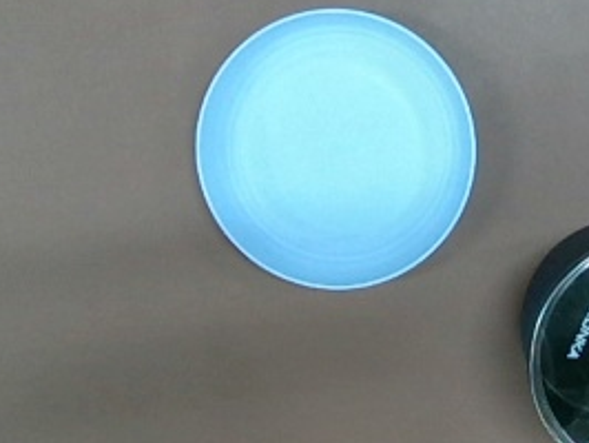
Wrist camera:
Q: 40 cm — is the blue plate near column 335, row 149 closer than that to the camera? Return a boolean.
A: false
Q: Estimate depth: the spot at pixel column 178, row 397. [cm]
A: 67.4
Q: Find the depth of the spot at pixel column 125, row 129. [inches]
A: 25.5
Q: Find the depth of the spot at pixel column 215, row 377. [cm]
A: 66.7
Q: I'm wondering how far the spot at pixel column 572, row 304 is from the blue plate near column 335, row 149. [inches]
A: 8.1
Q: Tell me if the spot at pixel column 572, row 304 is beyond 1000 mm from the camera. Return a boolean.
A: false
